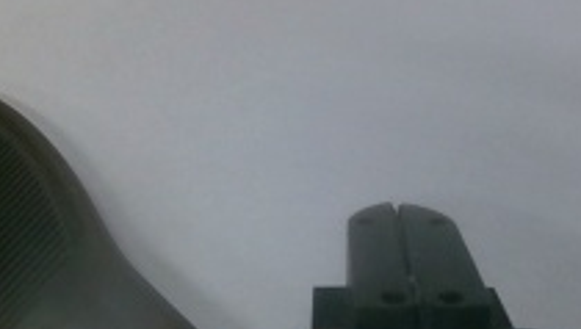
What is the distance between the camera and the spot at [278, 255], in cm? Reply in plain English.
15.6 cm from the camera.
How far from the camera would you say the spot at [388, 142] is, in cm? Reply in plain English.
16.7 cm from the camera.
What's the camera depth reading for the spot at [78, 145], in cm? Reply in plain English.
The spot at [78, 145] sits about 19.0 cm away.
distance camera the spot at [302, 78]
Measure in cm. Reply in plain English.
The depth is 18.5 cm.
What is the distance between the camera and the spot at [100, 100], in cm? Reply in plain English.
That's 19.8 cm.
